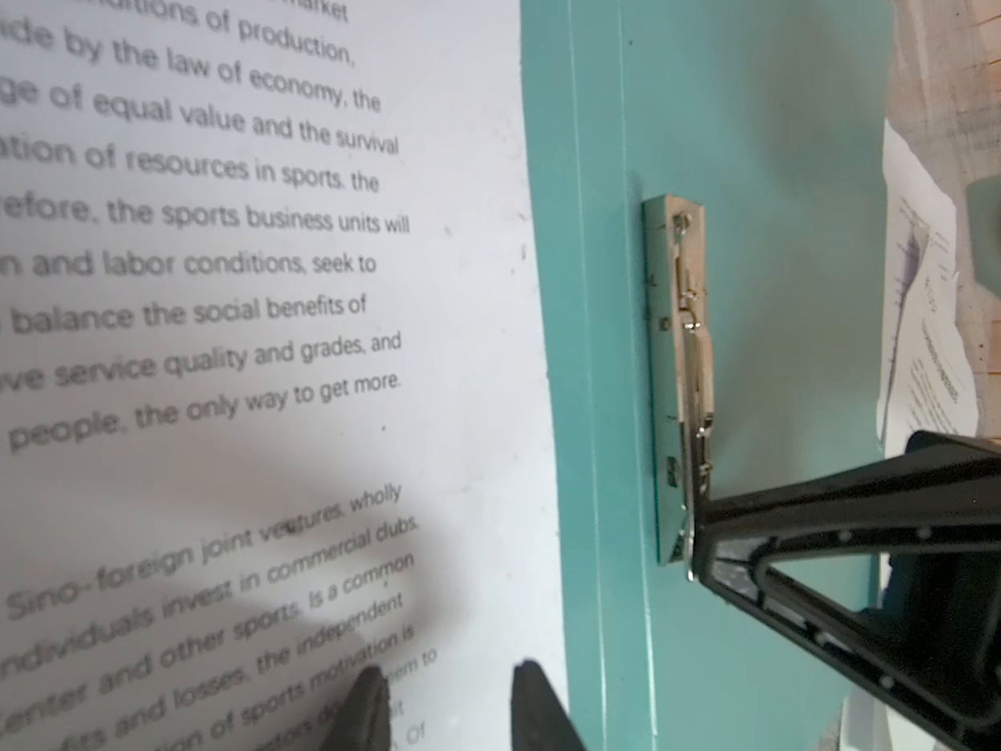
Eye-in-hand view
1. If you slide a sheet of paper up over the printed photo from its bottom edge, which of the page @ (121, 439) or the metal clip gets hidden first?
The page
2. To give the metal clip more sideways clearance from the page, which way should the metal clip be slid in the image, left or right?
Right
3. Suppose the photo is turned upside down. Does the metal clip end up nearer the top than the page?
No
4. If we want the page and the metal clip less likely to touch, which way should the metal clip be nudged sideways in the picture, right or left?
Right
5. A gripper starting at the camera moves straight at a fixed speed. Which of the metal clip or the page takes more time to reach?
The metal clip
6. With a depth crop keeping only points closer than some threshold, which of the metal clip or the page could be kept while the other is removed?
The page
